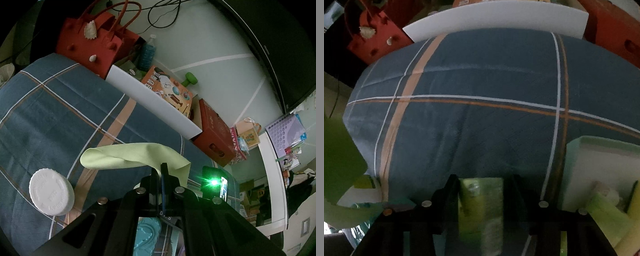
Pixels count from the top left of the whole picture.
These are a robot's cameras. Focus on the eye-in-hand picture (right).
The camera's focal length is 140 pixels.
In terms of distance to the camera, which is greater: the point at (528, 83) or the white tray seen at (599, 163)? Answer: The point at (528, 83), by depth.
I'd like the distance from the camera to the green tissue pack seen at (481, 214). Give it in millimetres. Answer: Approximately 82 mm.
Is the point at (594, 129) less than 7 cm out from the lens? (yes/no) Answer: no
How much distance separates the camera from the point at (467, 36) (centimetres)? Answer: The point at (467, 36) sits about 19.8 cm away.
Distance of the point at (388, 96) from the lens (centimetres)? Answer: Roughly 20.1 cm.
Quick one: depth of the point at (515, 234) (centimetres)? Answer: I'd estimate 10.0 cm.
